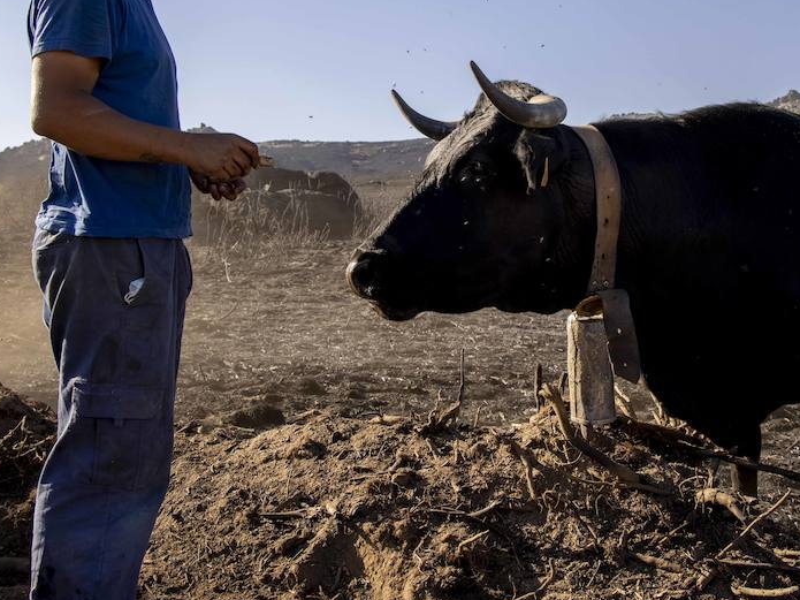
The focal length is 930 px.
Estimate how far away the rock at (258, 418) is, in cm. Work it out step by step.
Edge pixels: (226, 422), (283, 410)
True size ≈ 36.3 cm
Size in pixels = √((283 − 226)² + (422 − 410)²) = 58 px
Distance = focal length × true size ÷ size in pixels = 930 × 36.3 ÷ 58 = 582.1 cm
